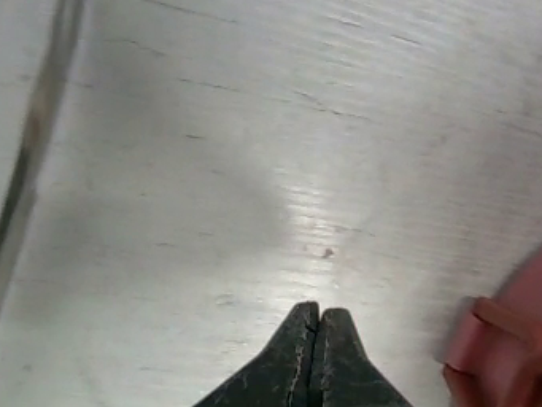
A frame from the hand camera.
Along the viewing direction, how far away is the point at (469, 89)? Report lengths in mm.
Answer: approx. 171 millimeters
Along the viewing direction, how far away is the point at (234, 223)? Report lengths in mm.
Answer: approx. 173 millimeters
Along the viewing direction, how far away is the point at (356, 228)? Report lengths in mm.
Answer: approx. 178 millimeters
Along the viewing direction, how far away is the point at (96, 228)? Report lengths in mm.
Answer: approx. 168 millimeters
